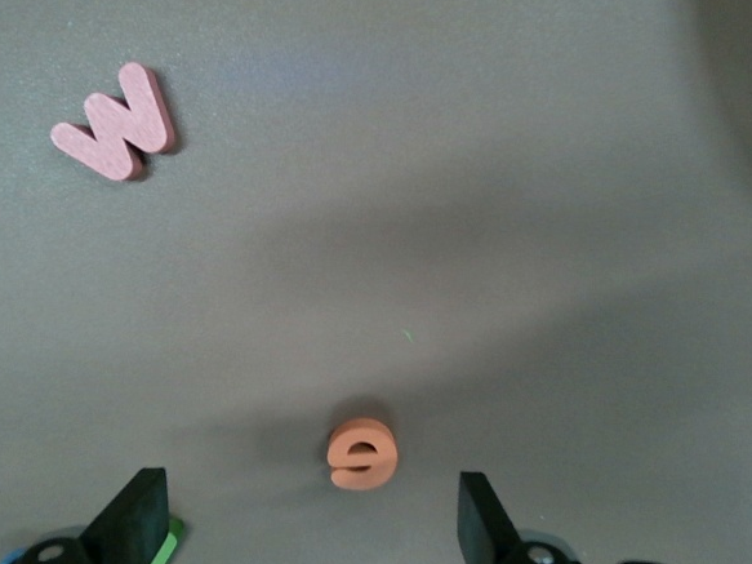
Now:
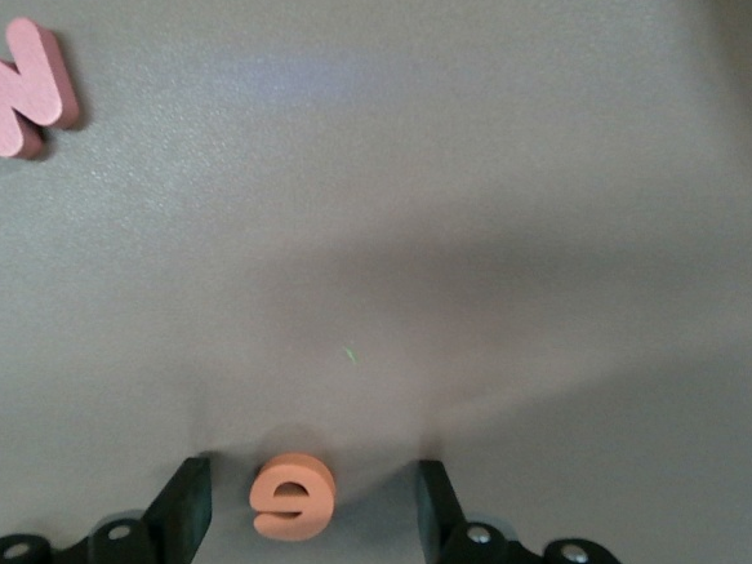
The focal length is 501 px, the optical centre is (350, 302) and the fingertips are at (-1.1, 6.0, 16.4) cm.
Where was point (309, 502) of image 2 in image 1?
[377, 457]
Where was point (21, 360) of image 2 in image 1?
[124, 352]
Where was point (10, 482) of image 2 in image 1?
[115, 456]
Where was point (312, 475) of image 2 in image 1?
[379, 435]
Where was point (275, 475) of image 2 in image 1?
[348, 437]
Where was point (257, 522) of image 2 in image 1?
[334, 476]
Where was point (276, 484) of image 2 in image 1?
[349, 444]
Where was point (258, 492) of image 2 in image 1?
[334, 452]
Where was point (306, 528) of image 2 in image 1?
[375, 478]
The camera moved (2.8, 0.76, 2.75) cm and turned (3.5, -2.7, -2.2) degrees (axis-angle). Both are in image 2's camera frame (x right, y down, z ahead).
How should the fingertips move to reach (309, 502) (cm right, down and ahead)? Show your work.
In image 1: (377, 457)
Lens distortion: small
Corrected for the turn = (377, 457) rotated by (-3.5, 2.7, 2.2) degrees = (395, 493)
Shift in x = 395 - 309 = 86 px
Pixels from centre = 395 - 350 = 45 px
Depth = (focal length × move right - pixels from centre × move ahead) / shift = (501 × 2.8 - 45 × 2.75) / 86 = (1402.8 - 123.75) / 86 = 1279.05 / 86 = 14.9 cm
Right of the camera = (x - centre x) × depth / focal length = (309 - 350) × 14.9 / 501 = -1.2 cm
Down from the camera = (y - centre y) × depth / focal length = (502 - 302) × 14.9 / 501 = 5.9 cm
Offset = (right, down, depth) - fingertips = (-1.2, 5.9, 14.9) - (-1.1, 6.0, 16.4) = (-0.1, -0.1, -1.5) cm
If I closed now, would that point be between the fingertips? yes
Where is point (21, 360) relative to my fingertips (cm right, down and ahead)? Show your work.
In image 1: (124, 352)
Lens distortion: small
Corrected for the turn = (124, 352) rotated by (-3.5, 2.7, 2.2) degrees = (148, 374)
Shift in x = 148 - 21 = 127 px
Pixels from centre = 148 - 350 = -202 px
Depth = (focal length × move right - pixels from centre × move ahead) / shift = (501 × 2.8 - (-202) × 2.75) / 127 = (1402.8 - (-555.5)) / 127 = 1958.3 / 127 = 15.4 cm
Right of the camera = (x - centre x) × depth / focal length = (21 - 350) × 15.4 / 501 = -10.1 cm
Down from the camera = (y - centre y) × depth / focal length = (360 - 302) × 15.4 / 501 = 1.8 cm
Offset = (right, down, depth) - fingertips = (-10.1, 1.8, 15.4) - (-1.1, 6.0, 16.4) = (-9.0, -4.2, -1.0) cm
If I closed now, would that point be between the fingertips? no
